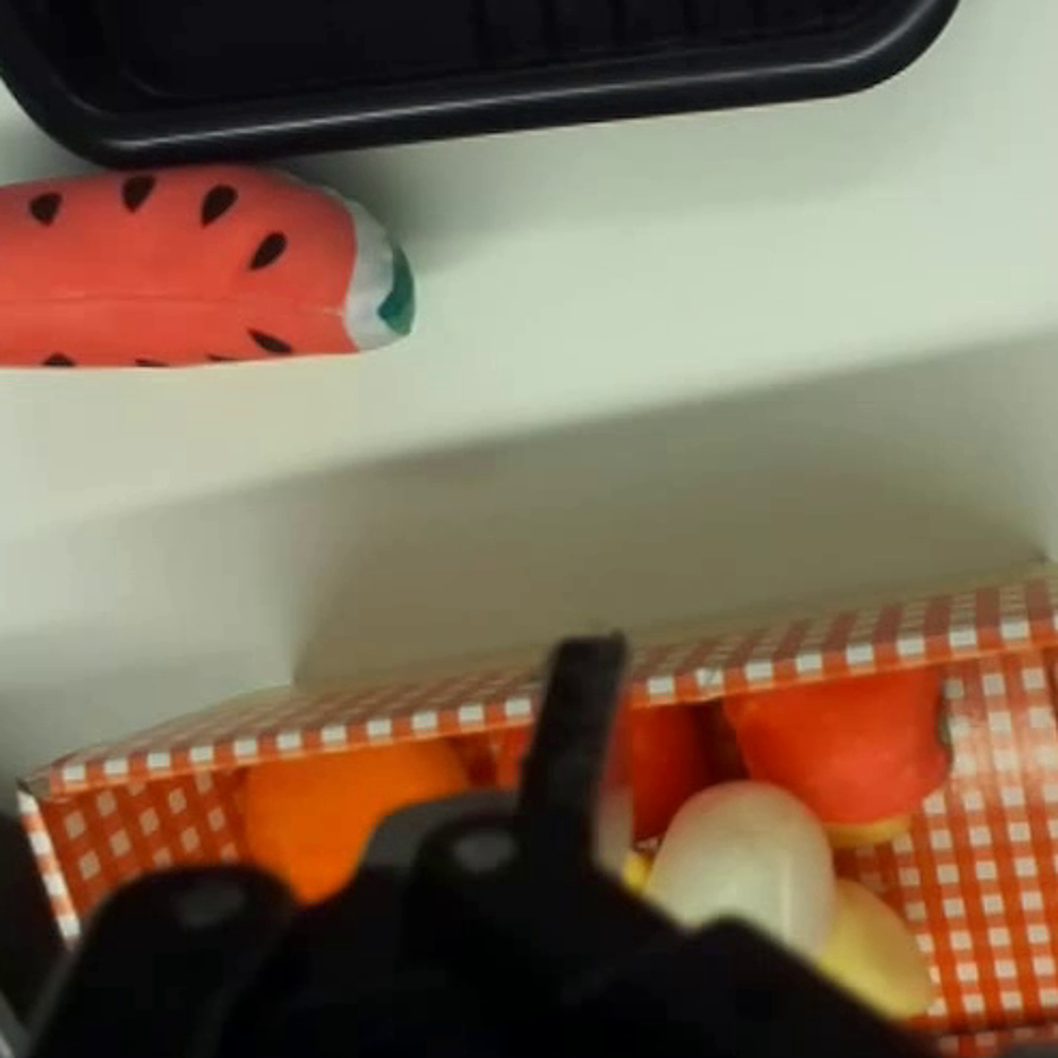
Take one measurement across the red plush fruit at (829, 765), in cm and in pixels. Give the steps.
True span: about 4.8 cm
Endpoints: (754, 778), (947, 747)
Span in the image = sqrt((947 - 754)^2 + (778 - 747)^2) = 195 px
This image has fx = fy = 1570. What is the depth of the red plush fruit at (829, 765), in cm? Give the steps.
Depth = focal length * true span / span in the image = 1570 * 4.8 / 195 = 38.6 cm
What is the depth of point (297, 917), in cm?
11.2
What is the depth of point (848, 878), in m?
0.438
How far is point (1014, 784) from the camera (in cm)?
42.6
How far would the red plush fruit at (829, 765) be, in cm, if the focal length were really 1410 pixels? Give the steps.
Depth = focal length * true span / span in the image = 1410 * 4.8 / 195 = 34.7 cm
